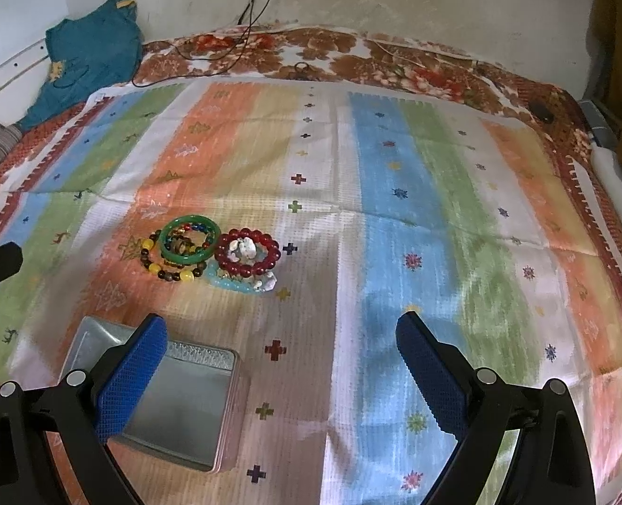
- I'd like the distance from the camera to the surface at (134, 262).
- ~29.1 cm
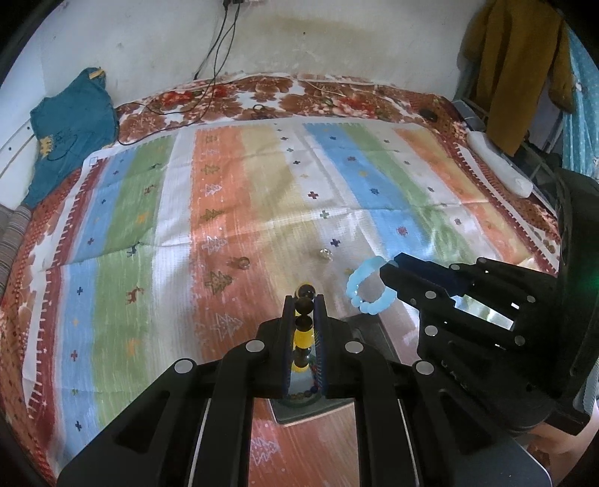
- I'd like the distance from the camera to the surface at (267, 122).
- ~60.8 cm
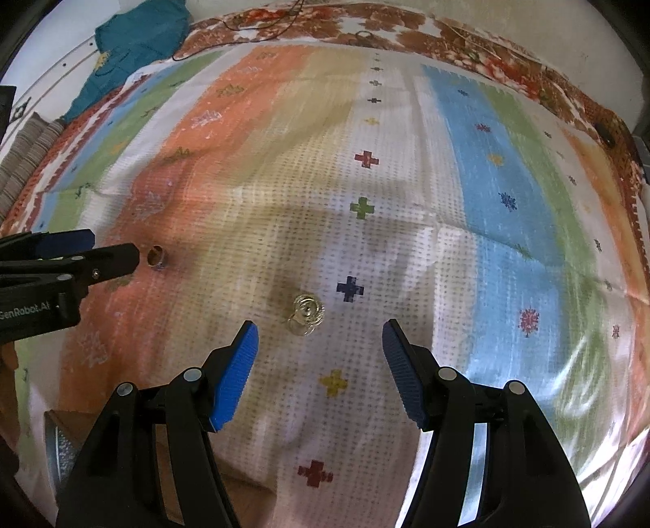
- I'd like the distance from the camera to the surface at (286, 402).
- ~12.5 cm
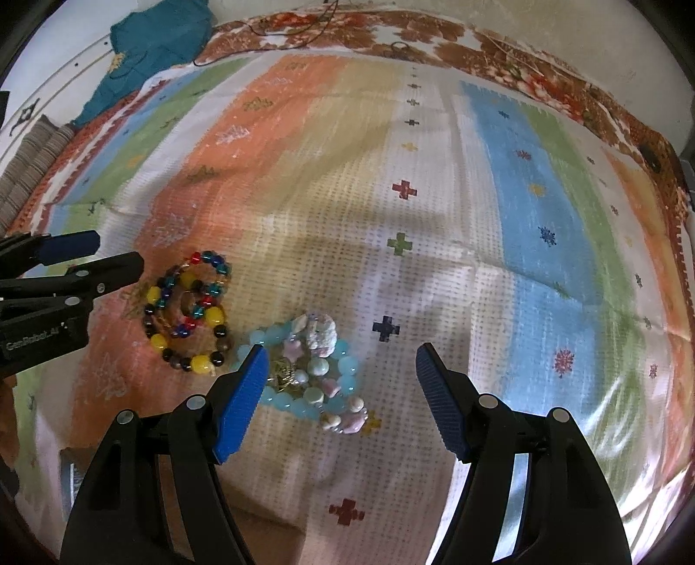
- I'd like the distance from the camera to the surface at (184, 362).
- ~14.4 cm
